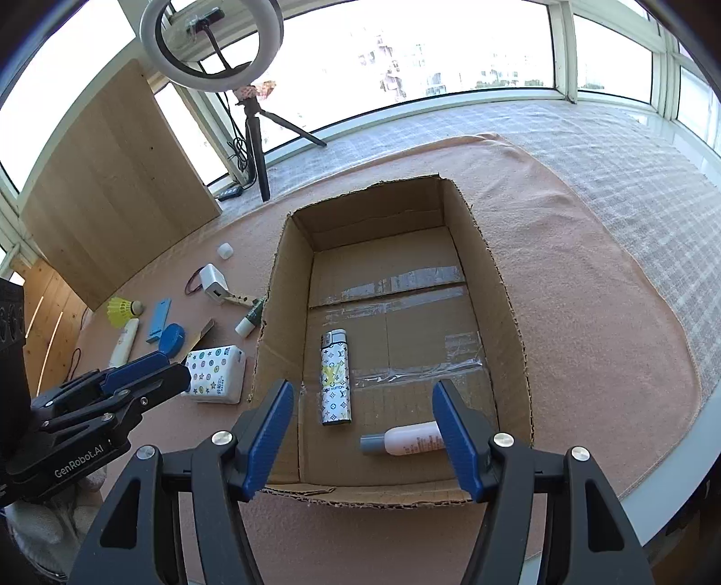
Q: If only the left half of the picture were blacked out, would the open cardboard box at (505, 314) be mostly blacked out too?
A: No.
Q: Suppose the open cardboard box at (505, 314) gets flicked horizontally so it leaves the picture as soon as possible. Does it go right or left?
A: Right.
